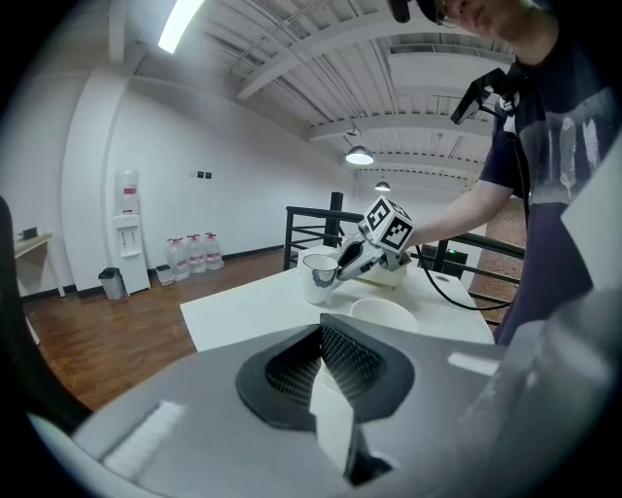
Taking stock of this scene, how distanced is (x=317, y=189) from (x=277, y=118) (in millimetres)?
2047

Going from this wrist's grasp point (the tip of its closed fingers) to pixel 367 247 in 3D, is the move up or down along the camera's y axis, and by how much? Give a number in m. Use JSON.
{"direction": "up", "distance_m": 0.052}

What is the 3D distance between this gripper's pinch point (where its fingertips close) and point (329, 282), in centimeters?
19.9

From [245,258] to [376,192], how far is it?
5.106 metres

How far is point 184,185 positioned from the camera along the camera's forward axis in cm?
158.2

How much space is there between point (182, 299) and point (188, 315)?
1.645 meters

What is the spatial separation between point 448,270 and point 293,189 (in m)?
3.445

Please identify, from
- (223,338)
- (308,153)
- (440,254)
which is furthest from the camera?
(308,153)

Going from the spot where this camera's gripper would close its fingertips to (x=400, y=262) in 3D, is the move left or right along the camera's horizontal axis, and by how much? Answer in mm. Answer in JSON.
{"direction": "right", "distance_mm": 196}

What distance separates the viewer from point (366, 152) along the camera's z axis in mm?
2205

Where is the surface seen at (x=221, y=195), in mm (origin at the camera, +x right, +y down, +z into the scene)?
(-1506, -839, 2076)

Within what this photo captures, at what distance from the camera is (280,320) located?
0.258 metres

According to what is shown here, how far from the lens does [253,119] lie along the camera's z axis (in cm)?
204.7

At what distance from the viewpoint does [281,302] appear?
312mm

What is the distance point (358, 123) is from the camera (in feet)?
7.964

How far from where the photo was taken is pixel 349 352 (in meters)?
0.075

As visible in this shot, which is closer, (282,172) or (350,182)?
(282,172)

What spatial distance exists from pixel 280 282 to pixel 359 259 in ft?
0.741

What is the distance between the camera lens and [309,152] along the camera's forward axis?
132.45 inches

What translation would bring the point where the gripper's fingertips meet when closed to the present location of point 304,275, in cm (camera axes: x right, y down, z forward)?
(-2.8, 0.8, 19.8)

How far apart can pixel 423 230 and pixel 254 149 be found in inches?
117.16

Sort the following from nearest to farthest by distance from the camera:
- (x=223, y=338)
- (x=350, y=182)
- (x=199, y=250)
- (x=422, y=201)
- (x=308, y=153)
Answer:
(x=223, y=338)
(x=199, y=250)
(x=308, y=153)
(x=422, y=201)
(x=350, y=182)

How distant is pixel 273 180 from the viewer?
280.7cm

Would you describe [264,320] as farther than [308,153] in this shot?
No

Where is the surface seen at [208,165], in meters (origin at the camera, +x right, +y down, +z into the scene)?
(-1.605, -1.231, 1.782)

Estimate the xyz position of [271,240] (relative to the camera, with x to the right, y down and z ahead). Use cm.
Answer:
(-93.2, -13.2, 314.4)

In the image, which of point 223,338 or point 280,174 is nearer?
point 223,338
